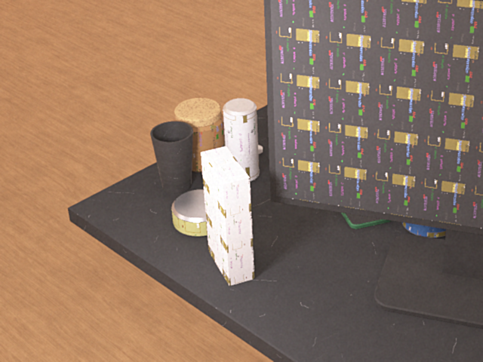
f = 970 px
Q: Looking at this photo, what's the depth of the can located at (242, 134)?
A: 1.53 m
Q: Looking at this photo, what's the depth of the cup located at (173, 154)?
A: 1.52 m
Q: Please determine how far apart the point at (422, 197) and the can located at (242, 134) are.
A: 0.35 m
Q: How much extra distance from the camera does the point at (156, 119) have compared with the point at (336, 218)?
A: 1.78 m
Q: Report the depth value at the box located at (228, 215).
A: 1.30 m
